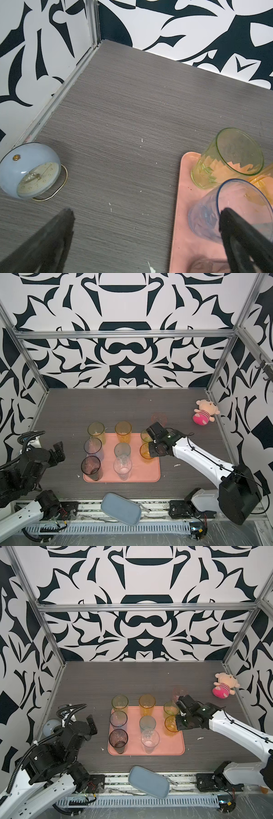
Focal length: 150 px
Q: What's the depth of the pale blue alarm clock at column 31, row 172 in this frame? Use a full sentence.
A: Measured from the camera, the pale blue alarm clock at column 31, row 172 is 0.262 meters away.
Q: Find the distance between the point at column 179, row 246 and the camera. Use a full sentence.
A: As far as I can tell, the point at column 179, row 246 is 0.298 meters from the camera.
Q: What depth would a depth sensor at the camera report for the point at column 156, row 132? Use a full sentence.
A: The distance between the lens and the point at column 156, row 132 is 0.424 meters.
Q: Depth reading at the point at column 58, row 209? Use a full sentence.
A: From the lens, the point at column 58, row 209 is about 0.313 meters away.
